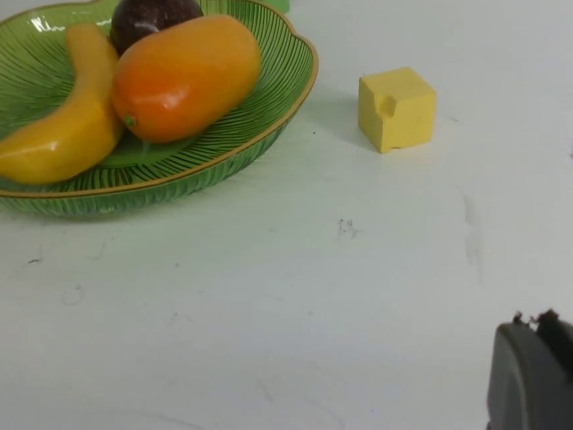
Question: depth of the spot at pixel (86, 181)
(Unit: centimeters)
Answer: 35.1 centimeters

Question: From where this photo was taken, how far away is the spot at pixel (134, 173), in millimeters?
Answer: 356 millimeters

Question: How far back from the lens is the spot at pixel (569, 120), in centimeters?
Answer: 37.6 centimeters

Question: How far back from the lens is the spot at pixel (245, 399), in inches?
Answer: 9.6 inches

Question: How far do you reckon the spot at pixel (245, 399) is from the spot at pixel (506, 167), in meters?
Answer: 0.203 meters

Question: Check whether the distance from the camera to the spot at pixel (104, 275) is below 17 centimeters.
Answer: no

